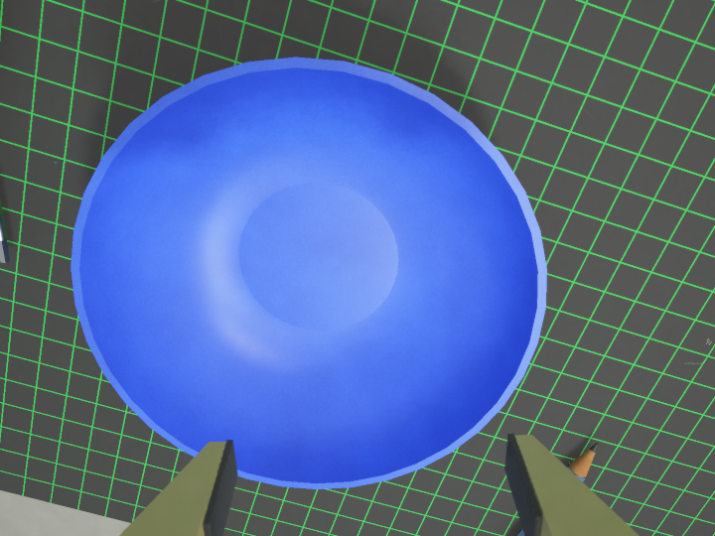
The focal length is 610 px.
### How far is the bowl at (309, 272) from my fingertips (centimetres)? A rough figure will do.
I estimate 13 cm.

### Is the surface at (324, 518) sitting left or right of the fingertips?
Should be left.

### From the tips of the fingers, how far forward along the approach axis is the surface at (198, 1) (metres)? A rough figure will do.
Around 0.13 m to go.

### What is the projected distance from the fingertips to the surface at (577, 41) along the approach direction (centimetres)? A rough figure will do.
Approximately 13 cm.

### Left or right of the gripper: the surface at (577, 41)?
Right!

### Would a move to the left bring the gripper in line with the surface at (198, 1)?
Yes

